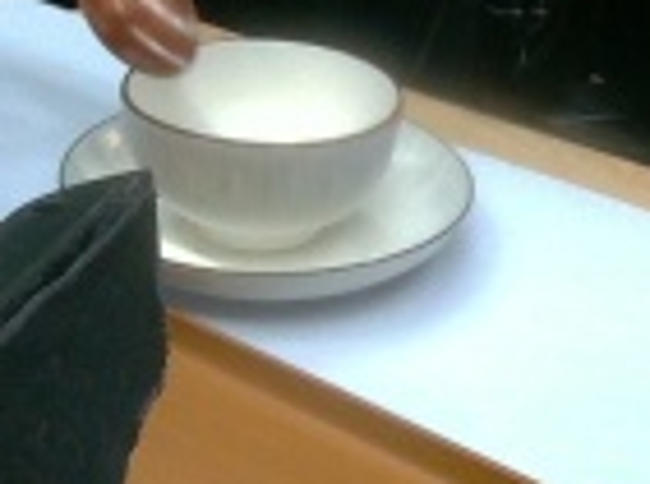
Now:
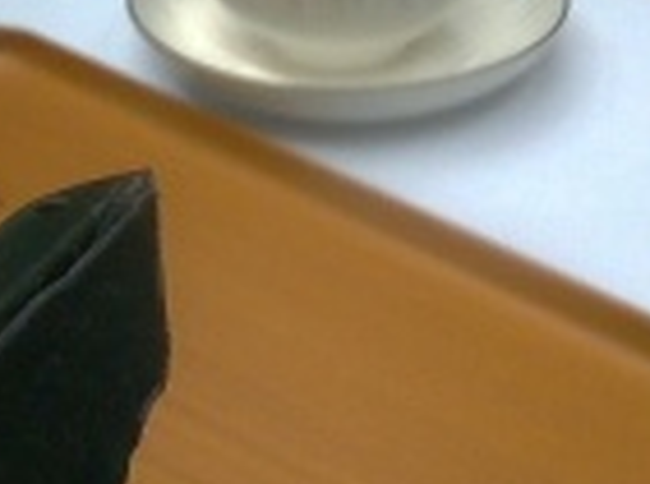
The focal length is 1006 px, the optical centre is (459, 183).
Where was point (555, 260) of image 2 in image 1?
[461, 435]
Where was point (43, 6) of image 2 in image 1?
out of view
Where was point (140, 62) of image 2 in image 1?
hidden
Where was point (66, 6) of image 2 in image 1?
out of view
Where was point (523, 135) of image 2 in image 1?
[430, 315]
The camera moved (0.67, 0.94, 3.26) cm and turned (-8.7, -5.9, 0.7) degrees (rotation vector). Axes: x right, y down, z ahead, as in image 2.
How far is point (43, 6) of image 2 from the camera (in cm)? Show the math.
In image 1: out of view, so can't triangulate
Estimated depth: about 44.7 cm
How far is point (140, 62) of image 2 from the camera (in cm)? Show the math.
In image 1: hidden, so can't triangulate
Estimated depth: about 41.1 cm
